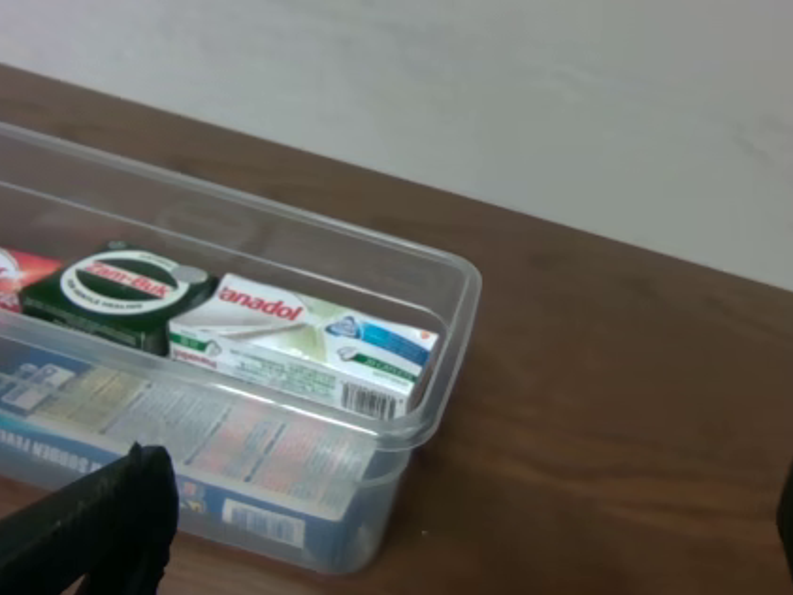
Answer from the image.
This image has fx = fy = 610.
- How much approach distance remains between the fingertips and the container near 27,192?
- 9.6 inches
- L/R offset to the container near 27,192 from the tips?
- 9.6 inches left
